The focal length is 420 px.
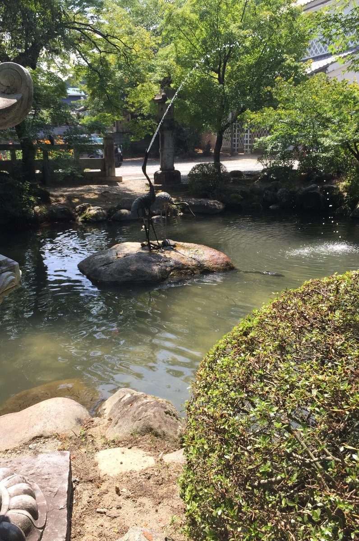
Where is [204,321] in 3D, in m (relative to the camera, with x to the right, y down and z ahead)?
(0.43, 0.86, 7.07)

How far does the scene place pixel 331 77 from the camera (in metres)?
23.7

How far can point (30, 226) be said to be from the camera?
1421 cm

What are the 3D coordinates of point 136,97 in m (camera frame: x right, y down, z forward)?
(-1.80, -7.30, 17.67)

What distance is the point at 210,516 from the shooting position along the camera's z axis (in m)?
2.27

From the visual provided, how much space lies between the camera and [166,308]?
7734 millimetres

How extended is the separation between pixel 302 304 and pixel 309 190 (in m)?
15.0

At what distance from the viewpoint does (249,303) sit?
7.72 meters

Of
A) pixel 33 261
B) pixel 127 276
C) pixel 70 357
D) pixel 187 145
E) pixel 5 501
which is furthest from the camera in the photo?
pixel 187 145

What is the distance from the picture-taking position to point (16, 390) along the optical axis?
538 cm

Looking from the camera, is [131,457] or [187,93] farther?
[187,93]

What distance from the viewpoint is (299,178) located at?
749 inches

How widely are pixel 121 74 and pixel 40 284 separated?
1093 cm

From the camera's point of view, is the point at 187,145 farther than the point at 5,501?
Yes

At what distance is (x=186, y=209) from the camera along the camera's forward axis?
16703 mm

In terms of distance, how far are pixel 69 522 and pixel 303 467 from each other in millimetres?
1747

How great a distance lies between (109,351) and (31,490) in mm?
3637

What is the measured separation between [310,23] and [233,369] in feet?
39.6

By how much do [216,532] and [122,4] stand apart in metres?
40.8

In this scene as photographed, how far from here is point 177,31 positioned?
18.0 meters

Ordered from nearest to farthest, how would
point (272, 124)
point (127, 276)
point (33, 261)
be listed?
point (127, 276), point (33, 261), point (272, 124)

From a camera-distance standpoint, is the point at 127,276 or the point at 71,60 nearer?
the point at 127,276

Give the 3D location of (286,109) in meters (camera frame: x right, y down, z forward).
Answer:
(3.96, -5.96, 15.49)
